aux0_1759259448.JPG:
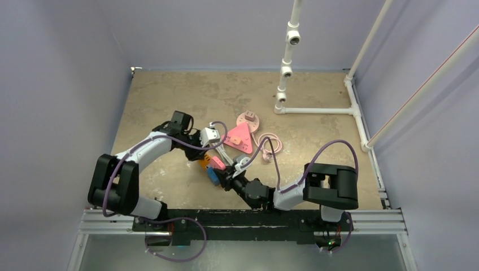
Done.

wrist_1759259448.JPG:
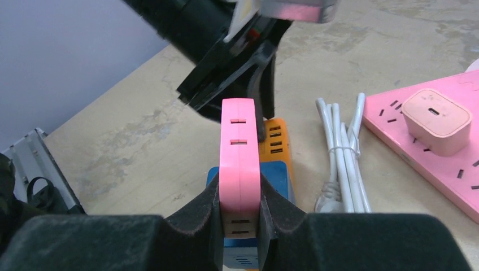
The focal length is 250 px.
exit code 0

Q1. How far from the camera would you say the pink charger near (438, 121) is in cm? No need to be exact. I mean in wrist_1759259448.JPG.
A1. 18 cm or so.

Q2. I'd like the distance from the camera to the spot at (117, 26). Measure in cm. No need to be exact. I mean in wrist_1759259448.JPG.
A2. Looks like 50 cm.

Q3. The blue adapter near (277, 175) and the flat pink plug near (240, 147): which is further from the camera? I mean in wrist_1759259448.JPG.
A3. The blue adapter is the more distant one.

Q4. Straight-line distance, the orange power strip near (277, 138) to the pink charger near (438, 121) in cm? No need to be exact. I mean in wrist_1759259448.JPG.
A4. Best guess: 14 cm.

